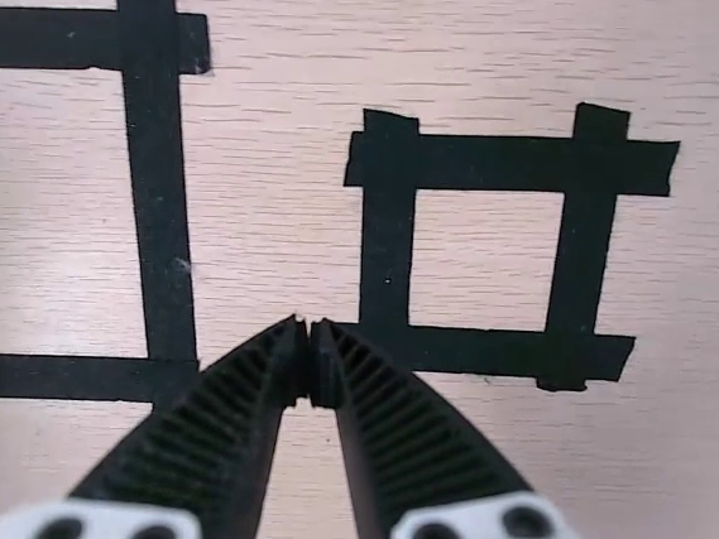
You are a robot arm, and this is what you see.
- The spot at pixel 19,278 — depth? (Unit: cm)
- 20.3 centimetres
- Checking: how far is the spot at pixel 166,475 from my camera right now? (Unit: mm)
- 86 millimetres
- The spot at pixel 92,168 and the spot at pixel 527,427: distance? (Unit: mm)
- 186 millimetres
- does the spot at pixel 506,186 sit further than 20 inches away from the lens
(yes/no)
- no
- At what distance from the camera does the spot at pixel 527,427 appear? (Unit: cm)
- 22.8 centimetres
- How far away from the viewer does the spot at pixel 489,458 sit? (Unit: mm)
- 90 millimetres
